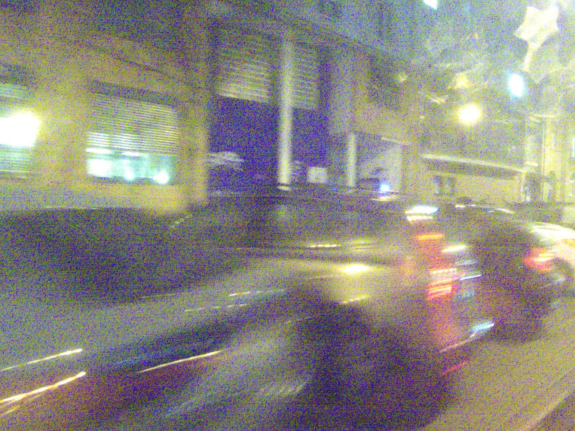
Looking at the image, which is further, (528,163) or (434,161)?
(528,163)

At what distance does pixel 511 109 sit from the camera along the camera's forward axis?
2380 centimetres

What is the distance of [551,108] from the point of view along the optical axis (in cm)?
3020

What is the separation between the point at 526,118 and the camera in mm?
25620

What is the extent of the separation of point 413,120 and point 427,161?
2.32m

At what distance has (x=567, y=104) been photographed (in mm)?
32259

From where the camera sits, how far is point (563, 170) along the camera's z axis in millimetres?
32466

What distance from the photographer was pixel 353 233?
10.3ft

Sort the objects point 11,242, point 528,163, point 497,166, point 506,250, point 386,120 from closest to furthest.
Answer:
point 11,242
point 506,250
point 386,120
point 497,166
point 528,163

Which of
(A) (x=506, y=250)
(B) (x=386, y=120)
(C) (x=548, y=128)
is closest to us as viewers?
(A) (x=506, y=250)

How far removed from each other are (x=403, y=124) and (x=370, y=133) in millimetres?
2287

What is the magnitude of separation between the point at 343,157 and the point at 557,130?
2297cm

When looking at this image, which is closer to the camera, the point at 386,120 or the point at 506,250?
the point at 506,250

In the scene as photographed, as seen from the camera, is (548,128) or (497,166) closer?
(497,166)

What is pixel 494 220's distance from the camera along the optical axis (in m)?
4.64

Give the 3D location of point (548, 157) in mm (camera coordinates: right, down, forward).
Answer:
(20062, -4274, 29858)

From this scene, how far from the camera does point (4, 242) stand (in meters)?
1.61

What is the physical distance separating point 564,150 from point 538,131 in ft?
16.1

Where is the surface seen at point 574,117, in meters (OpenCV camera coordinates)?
(24.01, -7.85, 32.35)

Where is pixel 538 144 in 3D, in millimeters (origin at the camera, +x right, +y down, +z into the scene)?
(19080, -5171, 29601)

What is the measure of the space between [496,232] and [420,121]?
627 inches

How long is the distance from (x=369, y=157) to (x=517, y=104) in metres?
11.1

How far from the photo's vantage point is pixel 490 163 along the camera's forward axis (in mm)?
22128
